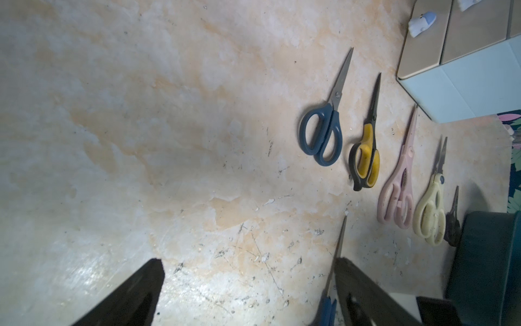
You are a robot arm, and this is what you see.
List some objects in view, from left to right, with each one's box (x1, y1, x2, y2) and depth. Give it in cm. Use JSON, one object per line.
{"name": "dark blue scissors", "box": [299, 48, 353, 166], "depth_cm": 22.3}
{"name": "yellow and black scissors", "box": [348, 73, 381, 191], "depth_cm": 25.0}
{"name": "pink scissors", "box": [377, 105, 418, 229], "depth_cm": 28.1}
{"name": "cream scissors", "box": [413, 137, 447, 246], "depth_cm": 31.1}

